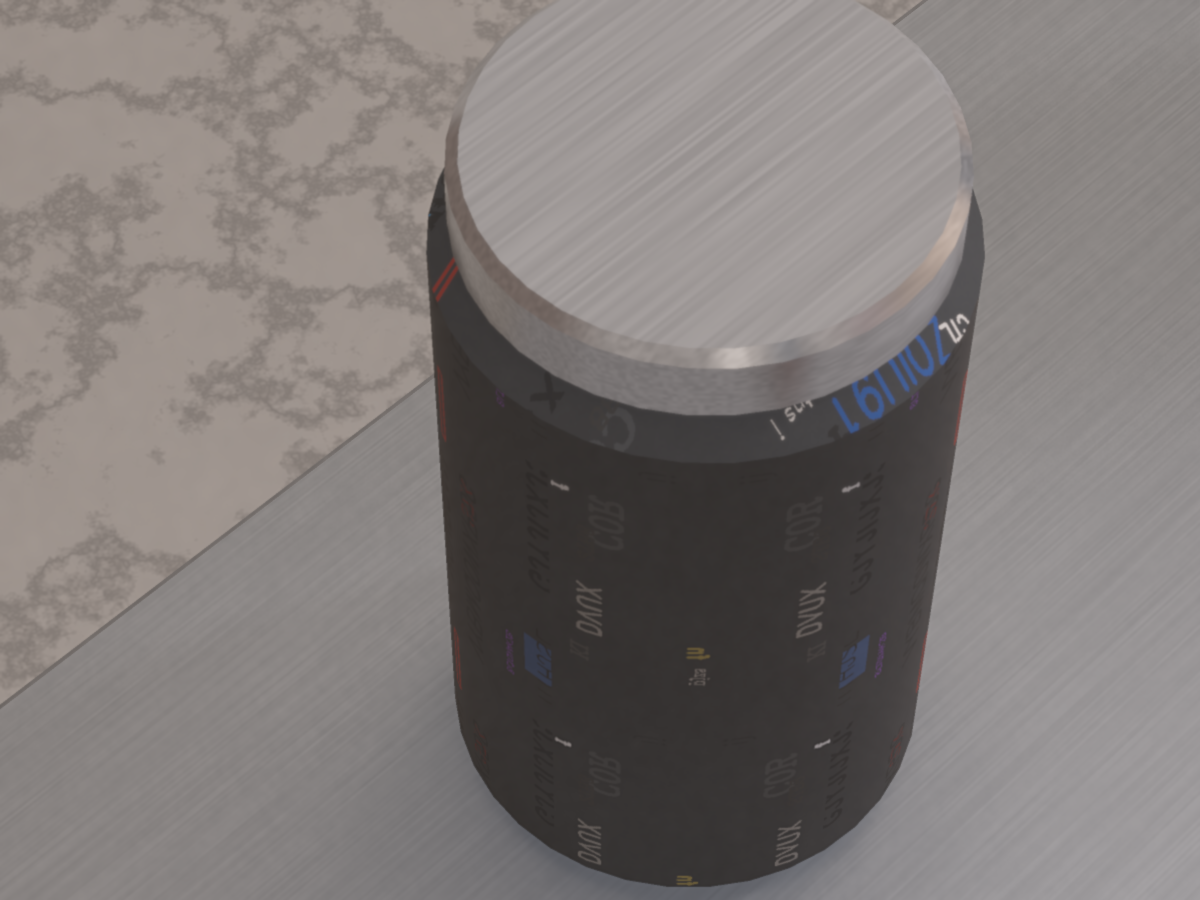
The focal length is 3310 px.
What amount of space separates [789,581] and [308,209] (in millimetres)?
1352

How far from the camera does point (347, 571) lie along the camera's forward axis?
62.2cm

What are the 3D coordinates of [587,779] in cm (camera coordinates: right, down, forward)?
(-0.2, 5.5, 55.4)

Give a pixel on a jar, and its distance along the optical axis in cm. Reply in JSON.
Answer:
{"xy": [697, 420], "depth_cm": 47.2}

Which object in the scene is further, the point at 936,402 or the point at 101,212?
the point at 101,212

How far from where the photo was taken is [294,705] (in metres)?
0.605

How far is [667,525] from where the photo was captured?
48.6cm

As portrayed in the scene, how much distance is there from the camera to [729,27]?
0.495 meters

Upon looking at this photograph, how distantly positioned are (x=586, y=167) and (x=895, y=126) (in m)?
0.046

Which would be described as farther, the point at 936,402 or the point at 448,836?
the point at 448,836

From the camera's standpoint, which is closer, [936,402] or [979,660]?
[936,402]

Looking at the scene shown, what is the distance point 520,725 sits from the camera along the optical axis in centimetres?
55.5

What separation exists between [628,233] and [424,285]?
1.334 meters

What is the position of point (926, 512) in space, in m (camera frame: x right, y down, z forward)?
(0.051, 0.010, 0.517)

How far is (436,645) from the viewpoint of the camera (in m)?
0.613

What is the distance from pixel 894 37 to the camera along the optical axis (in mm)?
493

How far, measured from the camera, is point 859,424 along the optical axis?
18.74 inches
